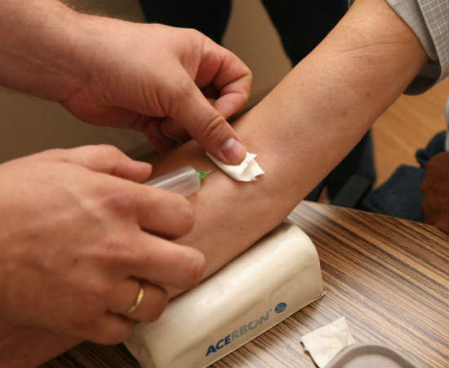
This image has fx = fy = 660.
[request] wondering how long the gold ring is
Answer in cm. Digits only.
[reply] 2.0
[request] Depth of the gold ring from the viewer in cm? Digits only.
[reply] 44.0
